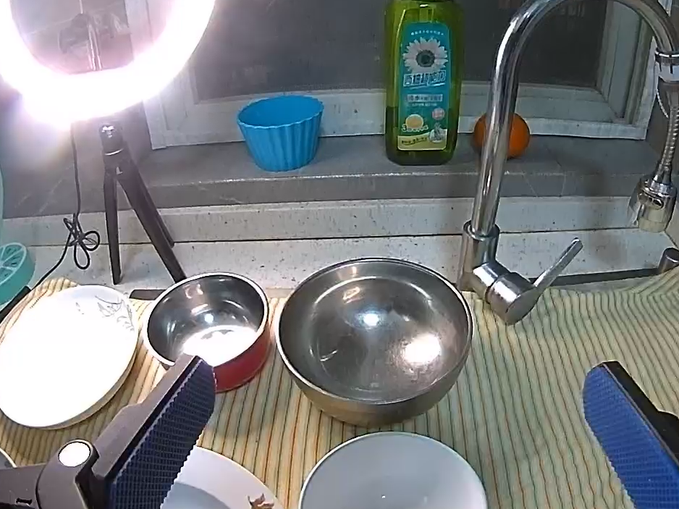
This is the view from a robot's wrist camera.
From where the picture was taken, the soap bottle at (423, 19) is about 17.3 inches away.
The real-world width of the pale blue bowl at (287, 143) is close to 3.7 inches.
Between the sill and the tap, the one more in the foreground is the tap.
